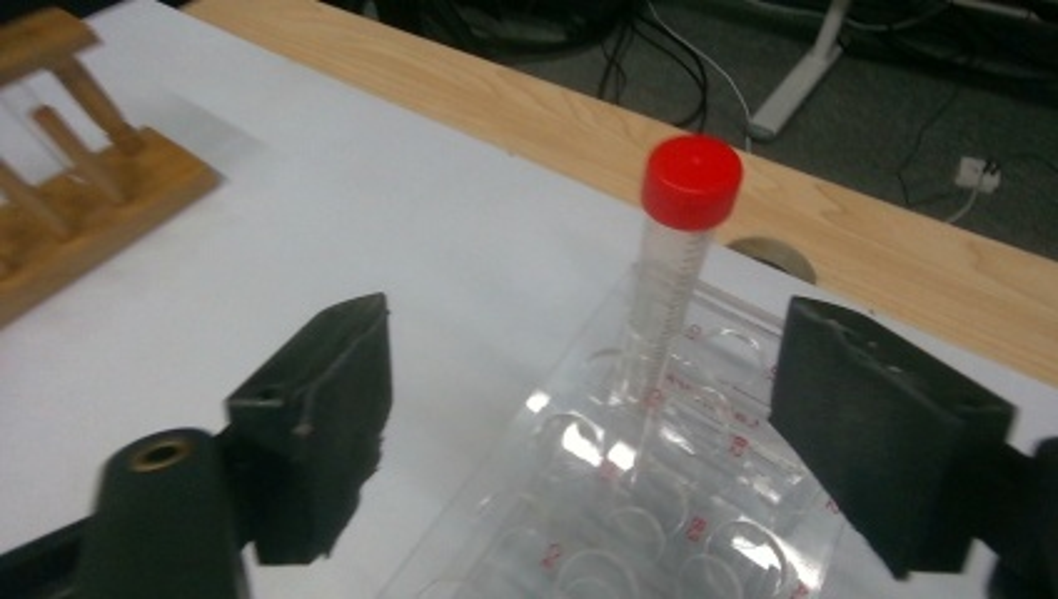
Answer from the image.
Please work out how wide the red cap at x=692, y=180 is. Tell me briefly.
Something like 2 cm.
